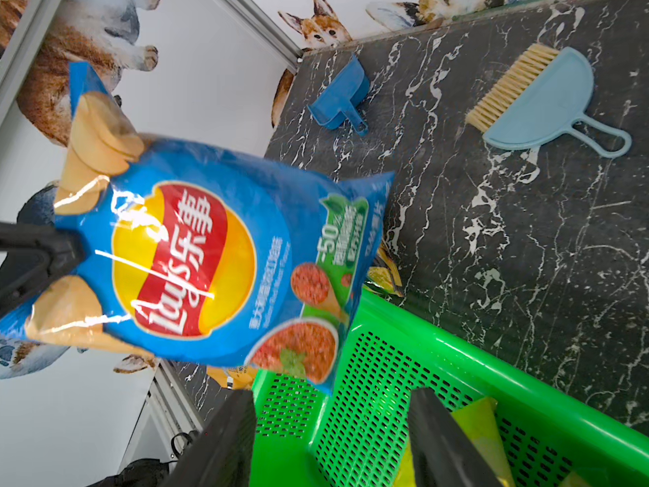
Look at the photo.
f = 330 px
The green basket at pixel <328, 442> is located 14.8in from the end effector's fingertips.
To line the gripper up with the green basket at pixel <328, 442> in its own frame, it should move 0.3in left and 12.9in down.
